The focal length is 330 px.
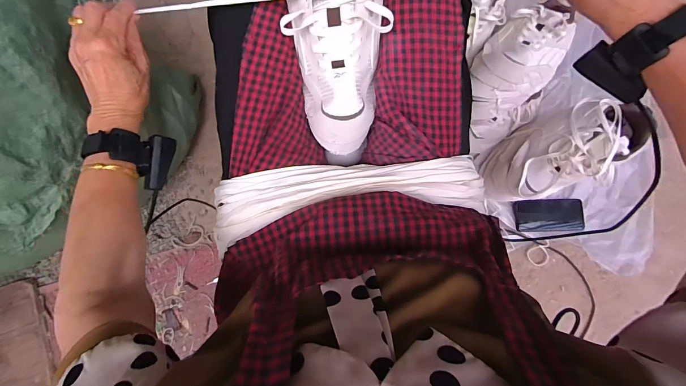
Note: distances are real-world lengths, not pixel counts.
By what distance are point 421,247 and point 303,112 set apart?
8.95 inches

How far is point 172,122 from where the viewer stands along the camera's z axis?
0.73 m

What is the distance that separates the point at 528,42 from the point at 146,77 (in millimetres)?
685

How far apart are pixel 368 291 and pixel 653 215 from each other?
0.83 m

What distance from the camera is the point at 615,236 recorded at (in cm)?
73.8

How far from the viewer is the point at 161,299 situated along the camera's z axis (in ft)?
2.62

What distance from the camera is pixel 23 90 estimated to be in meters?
0.42

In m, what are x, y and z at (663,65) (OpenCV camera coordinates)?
(0.274, -0.109, 0.281)

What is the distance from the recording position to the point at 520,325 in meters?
0.22

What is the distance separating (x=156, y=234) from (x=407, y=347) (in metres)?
0.78

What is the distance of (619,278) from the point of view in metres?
0.76

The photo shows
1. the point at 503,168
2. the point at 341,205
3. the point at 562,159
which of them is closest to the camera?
the point at 341,205

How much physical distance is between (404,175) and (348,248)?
11.5 centimetres

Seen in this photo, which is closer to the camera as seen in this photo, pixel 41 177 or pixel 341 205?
pixel 341 205

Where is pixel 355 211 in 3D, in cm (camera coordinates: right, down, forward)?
(1.3, 1.9, 33.9)

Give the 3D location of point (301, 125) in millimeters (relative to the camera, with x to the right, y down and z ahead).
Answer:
(-54, -86, 422)

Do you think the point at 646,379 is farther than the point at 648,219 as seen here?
No

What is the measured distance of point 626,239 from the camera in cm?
73.6

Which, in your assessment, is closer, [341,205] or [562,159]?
[341,205]

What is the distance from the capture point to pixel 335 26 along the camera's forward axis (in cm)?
36.3

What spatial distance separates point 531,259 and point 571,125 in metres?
0.33

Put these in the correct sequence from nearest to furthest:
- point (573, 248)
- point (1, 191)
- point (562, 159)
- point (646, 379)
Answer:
point (646, 379)
point (1, 191)
point (562, 159)
point (573, 248)

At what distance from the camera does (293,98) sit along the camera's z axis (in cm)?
40.6
